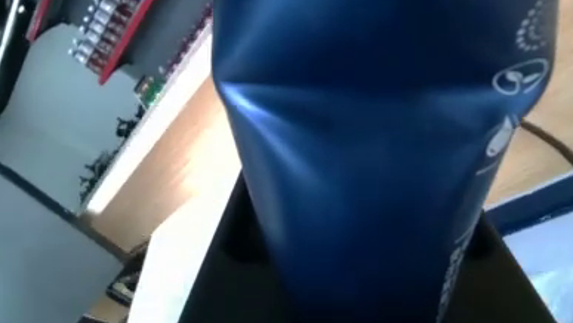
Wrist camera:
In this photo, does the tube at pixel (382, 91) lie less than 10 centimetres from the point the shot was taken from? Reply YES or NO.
YES.

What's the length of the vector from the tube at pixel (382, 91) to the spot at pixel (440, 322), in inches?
I get 1.5 inches.

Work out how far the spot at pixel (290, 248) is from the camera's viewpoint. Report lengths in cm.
That's 6.2 centimetres.

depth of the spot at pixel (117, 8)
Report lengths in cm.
222.9 centimetres from the camera.

